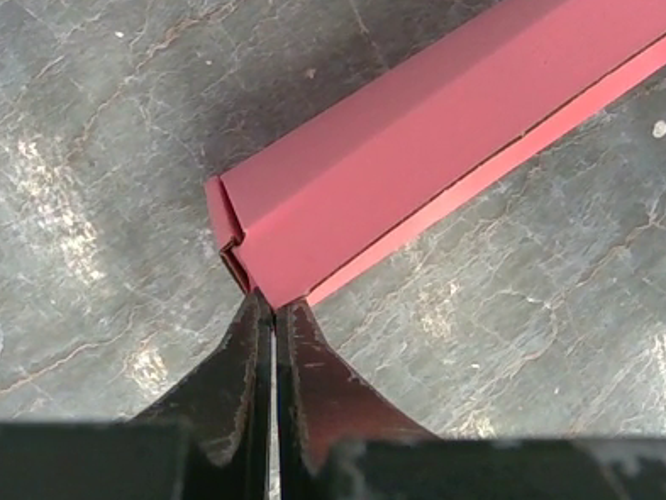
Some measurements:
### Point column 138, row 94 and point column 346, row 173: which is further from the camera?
point column 138, row 94

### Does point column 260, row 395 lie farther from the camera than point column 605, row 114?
no

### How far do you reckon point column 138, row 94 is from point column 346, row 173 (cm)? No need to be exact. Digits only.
10

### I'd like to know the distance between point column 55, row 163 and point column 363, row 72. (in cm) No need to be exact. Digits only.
11

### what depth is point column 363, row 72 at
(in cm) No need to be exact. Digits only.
22

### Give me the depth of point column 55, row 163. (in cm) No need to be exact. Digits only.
21

